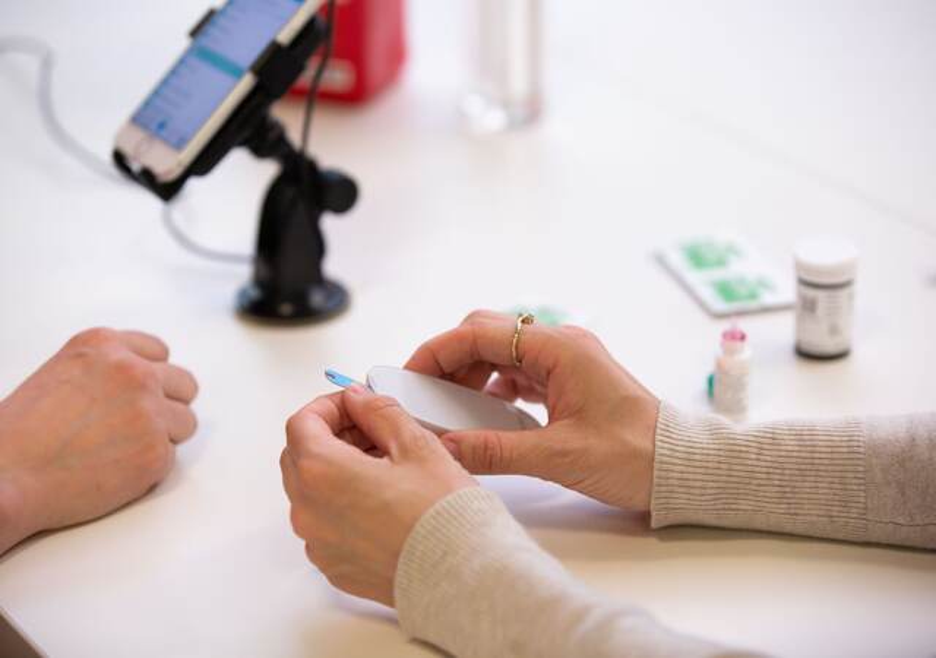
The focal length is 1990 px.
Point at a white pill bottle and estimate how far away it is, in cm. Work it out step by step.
Pixel: (825, 297)
Edge pixels: (822, 357), (827, 239)
Size in the image = sqrt((827 - 822)^2 + (357 - 239)^2) = 118 px
Physical size: about 5.5 cm
Distance = focal length * physical size / size in the image = 1990 * 5.5 / 118 = 92.8 cm
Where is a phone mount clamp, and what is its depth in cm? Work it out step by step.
Pixel: (284, 198)
Edge pixels: (211, 10), (296, 320)
Size in the image = sqrt((296 - 211)^2 + (320 - 10)^2) = 321 px
Physical size: about 16.0 cm
Distance = focal length * physical size / size in the image = 1990 * 16.0 / 321 = 99.2 cm
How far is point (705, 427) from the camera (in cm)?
82.3
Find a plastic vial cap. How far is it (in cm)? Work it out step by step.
Pixel: (827, 261)
Edge pixels: (793, 256), (857, 263)
Size in the image = sqrt((857 - 793)^2 + (263 - 256)^2) = 64 px
Physical size: about 3.0 cm
Distance = focal length * physical size / size in the image = 1990 * 3.0 / 64 = 93.3 cm
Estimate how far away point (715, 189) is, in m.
1.116
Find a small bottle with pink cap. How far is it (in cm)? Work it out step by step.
Pixel: (731, 375)
Edge pixels: (730, 418), (734, 323)
Size in the image = sqrt((734 - 730)^2 + (418 - 323)^2) = 95 px
Physical size: about 4.3 cm
Distance = focal length * physical size / size in the image = 1990 * 4.3 / 95 = 90.1 cm
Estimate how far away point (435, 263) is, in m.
1.046
